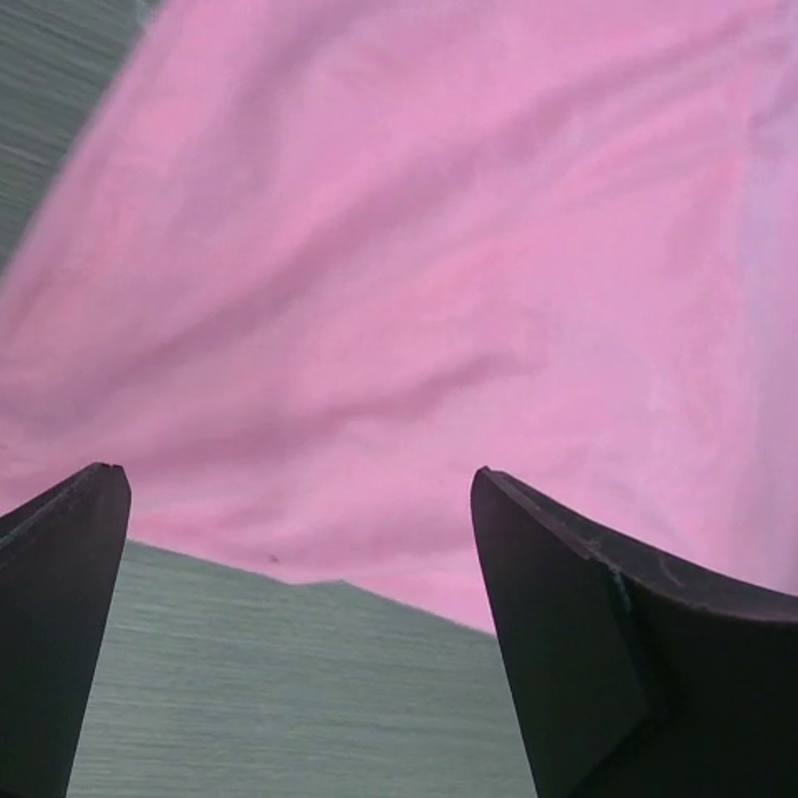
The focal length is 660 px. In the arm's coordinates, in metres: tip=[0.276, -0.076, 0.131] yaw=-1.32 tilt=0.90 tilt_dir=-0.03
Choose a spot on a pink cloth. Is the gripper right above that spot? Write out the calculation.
Pink cloth: at (354, 253)
Spot straight below the gripper: (201, 440)
Error right in the picture ~ 0.065 m
Error up in the picture ~ 0.078 m
Picture right, in the arm's axes = (cos(yaw), sin(yaw)) = (cos(-1.32), sin(-1.32)) = (0.248, -0.969)
Picture up, in the arm's axes = (-sin(yaw), cos(yaw)) = (0.969, 0.248)
Move = error right * picture right + error up * picture up = 0.065 * (0.248, -0.969) + 0.078 * (0.969, 0.248) = (0.092, -0.044) m
New position = tip + move = (0.276, -0.076) + (0.092, -0.044) = (0.368, -0.120) m
Distance to move = sqrt(0.092**2 + (-0.044)**2) = 0.102 m
Lined up (within 0.02 m)? 0.102 >= 0.02, so no
